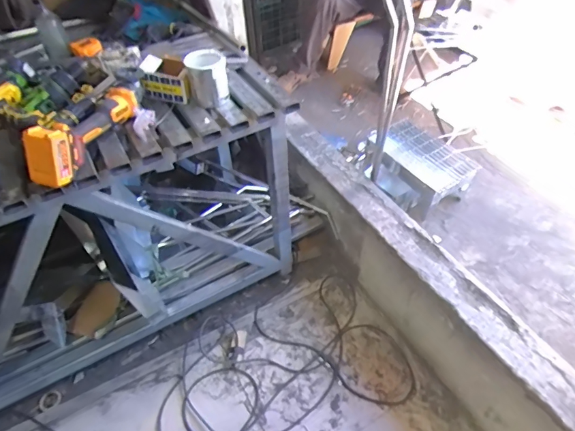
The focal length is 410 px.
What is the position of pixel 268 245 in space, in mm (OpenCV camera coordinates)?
(-76, 119, 1620)

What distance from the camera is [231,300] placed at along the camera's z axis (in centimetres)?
163.6

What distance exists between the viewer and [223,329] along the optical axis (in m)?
1.579

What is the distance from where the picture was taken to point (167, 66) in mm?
1088

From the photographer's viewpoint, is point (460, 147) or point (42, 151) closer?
point (42, 151)

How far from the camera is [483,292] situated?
4.136 feet

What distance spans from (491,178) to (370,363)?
2.982 ft

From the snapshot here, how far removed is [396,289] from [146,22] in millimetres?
1209

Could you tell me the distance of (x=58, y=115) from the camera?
3.216 feet

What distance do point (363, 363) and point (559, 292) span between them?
69.2 cm

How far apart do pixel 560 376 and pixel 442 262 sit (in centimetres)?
42.1

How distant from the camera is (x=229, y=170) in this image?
1.850 metres

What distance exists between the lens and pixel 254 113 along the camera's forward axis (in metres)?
1.042

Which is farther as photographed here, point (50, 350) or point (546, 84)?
point (546, 84)

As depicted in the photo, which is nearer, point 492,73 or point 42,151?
point 42,151

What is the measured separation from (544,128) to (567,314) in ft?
3.215

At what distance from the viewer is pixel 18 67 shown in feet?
3.438

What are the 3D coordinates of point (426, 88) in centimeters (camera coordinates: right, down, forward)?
(64.4, -58.7, 191.2)

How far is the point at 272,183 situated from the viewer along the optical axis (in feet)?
4.251

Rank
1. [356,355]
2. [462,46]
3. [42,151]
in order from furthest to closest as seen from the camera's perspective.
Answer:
[462,46], [356,355], [42,151]

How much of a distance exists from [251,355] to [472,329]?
0.754 meters

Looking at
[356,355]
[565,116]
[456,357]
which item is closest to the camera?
[456,357]

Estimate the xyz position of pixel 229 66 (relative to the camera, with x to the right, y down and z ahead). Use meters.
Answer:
(-0.168, -0.434, 1.205)
